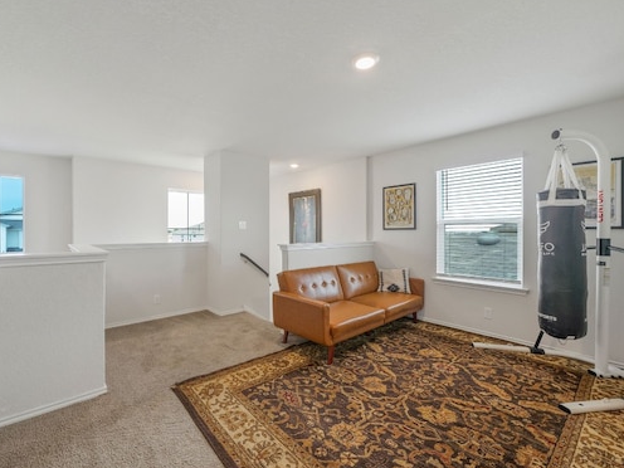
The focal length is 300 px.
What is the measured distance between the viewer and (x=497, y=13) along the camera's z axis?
174cm

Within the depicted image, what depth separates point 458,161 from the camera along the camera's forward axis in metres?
4.02

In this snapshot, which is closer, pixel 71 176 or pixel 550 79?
pixel 550 79

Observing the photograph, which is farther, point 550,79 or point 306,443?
point 550,79

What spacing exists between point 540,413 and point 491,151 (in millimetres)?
2750

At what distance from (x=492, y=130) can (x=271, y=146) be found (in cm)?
278

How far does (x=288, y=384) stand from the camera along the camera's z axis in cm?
250

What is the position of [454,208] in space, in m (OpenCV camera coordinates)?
(1.87, -0.35, 4.16)

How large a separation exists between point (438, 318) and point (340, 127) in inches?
113

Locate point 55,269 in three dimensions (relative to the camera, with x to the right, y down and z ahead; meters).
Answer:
(-1.87, 0.26, 1.97)

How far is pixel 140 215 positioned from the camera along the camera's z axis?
5237 mm

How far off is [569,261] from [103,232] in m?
6.11

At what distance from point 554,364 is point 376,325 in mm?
1627

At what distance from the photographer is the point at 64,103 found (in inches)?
100

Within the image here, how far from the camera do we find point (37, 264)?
6.19 ft

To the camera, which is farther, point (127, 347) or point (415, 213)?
point (415, 213)

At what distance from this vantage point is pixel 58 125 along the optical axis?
10.2 feet

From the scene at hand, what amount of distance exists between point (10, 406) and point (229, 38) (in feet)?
9.24

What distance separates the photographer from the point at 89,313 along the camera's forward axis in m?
2.13

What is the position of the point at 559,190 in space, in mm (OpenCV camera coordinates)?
(1969, -353, 2601)

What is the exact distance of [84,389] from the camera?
2099 millimetres

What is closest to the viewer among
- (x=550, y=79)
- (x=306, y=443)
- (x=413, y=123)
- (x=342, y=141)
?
(x=306, y=443)

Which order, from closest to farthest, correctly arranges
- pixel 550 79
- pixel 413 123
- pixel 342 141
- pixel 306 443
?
pixel 306 443
pixel 550 79
pixel 413 123
pixel 342 141
